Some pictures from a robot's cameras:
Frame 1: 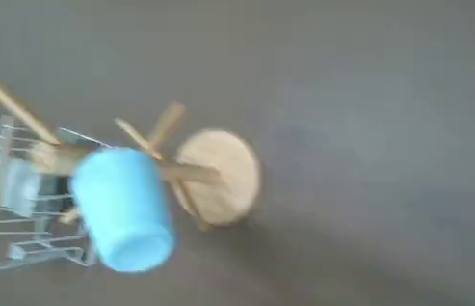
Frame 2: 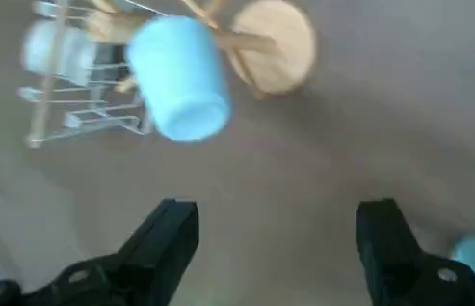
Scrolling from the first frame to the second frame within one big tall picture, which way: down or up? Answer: down
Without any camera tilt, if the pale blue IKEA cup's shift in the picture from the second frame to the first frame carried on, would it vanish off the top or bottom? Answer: bottom
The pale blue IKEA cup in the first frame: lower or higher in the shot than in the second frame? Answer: lower
